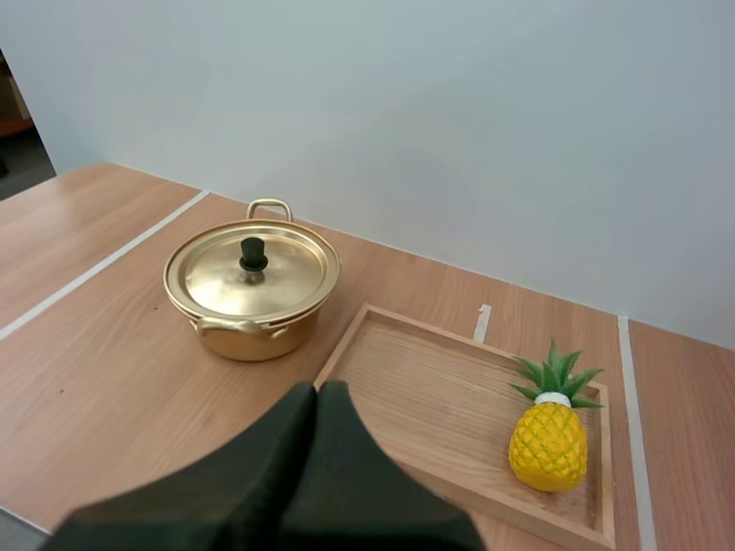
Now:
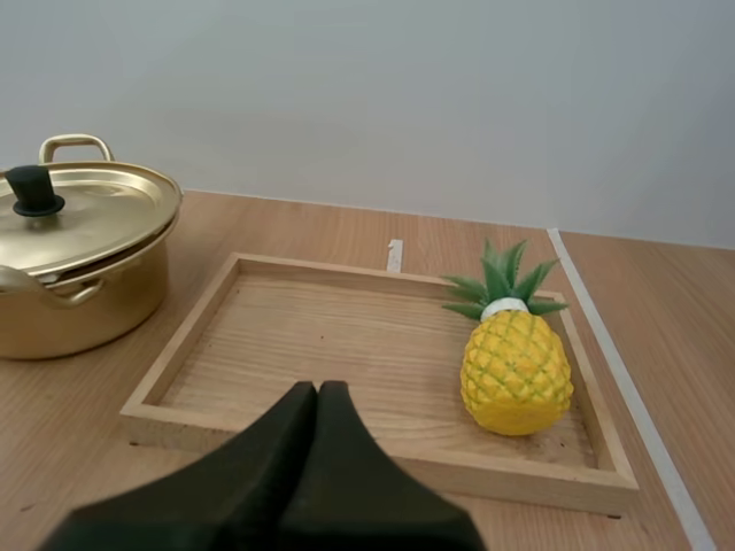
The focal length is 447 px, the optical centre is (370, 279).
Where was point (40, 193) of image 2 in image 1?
[257, 255]
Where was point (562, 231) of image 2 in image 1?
[631, 320]
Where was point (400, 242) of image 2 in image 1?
[489, 308]
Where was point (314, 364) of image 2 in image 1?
[411, 404]
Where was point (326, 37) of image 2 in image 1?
[461, 145]
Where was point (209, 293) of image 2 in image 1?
[348, 336]
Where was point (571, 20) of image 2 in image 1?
[666, 166]
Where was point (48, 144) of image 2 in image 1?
[253, 204]
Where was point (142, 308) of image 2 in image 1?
[303, 337]
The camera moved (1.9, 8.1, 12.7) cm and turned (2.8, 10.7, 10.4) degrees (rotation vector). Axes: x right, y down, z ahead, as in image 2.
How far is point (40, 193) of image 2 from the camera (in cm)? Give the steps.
In image 1: (257, 255)
Lens distortion: small
Without the rotation = (257, 255) rotated by (-2.8, -10.7, -10.4) degrees = (162, 306)
Parallax in x = 162 - 40 = 122 px
Pixels from centre = 162 - 370 = -208 px
Depth = (focal length * move right - pixels from centre * move ahead) / parallax = (447 * 1.9 - (-208) * 12.7) / 122 = (849.3 - (-2641.6)) / 122 = 3490.9 / 122 = 28.6 cm
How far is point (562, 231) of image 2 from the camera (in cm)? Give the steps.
In image 1: (631, 320)
Lens distortion: small
Without the rotation = (631, 320) rotated by (-2.8, -10.7, -10.4) degrees = (535, 301)
Parallax in y = 301 - 231 = 70 px
Pixels from centre = 301 - 279 = 22 px
Depth = (focal length * move down - pixels from centre * move ahead) / parallax = (447 * 8.1 - 22 * 12.7) / 70 = (3620.7 - 279.4) / 70 = 3341.3 / 70 = 47.7 cm
